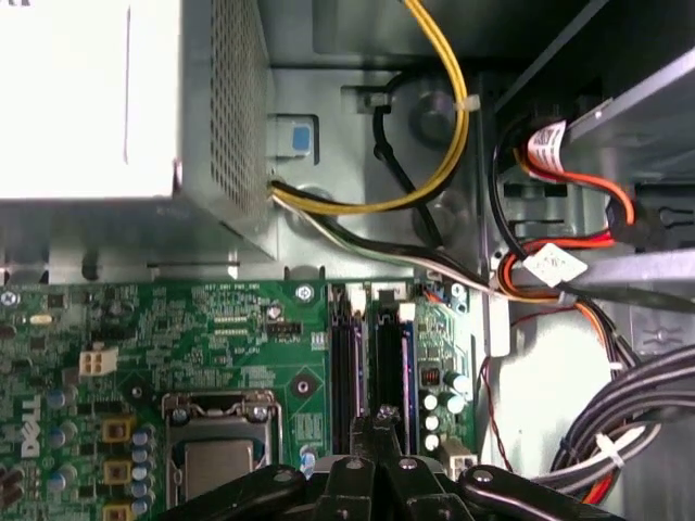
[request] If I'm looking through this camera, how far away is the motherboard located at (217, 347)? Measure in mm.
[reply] 199 millimetres.
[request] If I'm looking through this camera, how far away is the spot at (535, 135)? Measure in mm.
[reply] 159 millimetres.
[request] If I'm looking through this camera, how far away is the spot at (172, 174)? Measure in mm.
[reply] 61 millimetres.
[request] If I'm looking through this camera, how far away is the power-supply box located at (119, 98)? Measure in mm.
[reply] 61 millimetres.
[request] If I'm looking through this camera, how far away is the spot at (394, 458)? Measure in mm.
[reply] 111 millimetres.
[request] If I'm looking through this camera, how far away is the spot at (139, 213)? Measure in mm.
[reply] 74 millimetres.
